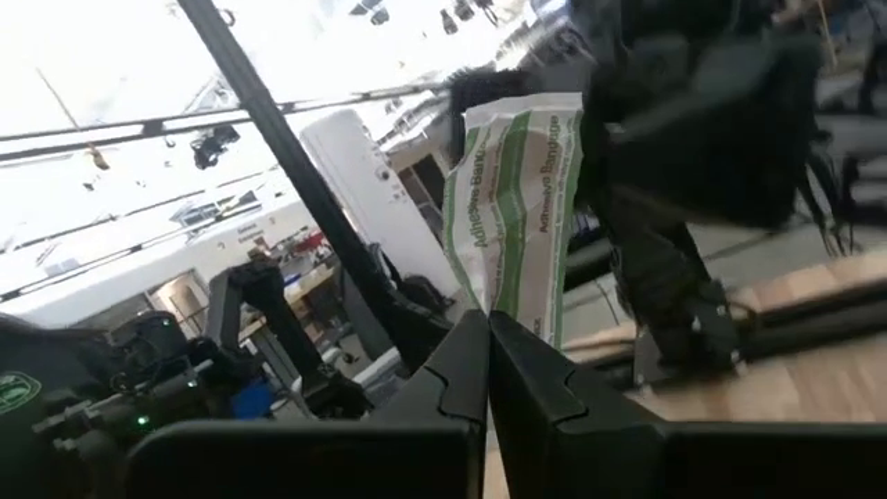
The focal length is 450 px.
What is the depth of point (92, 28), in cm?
261.3
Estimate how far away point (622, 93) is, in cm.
17.9
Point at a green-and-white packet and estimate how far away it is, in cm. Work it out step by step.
Pixel: (509, 191)
Edges: (444, 206), (570, 220)
Size in pixels = sqrt((570 - 444)**2 + (220 - 206)**2) = 127 px
Real size ~ 3.4 cm
Depth = focal length * real size / size in pixels = 450 * 3.4 / 127 = 12.0 cm
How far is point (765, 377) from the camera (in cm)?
47.8
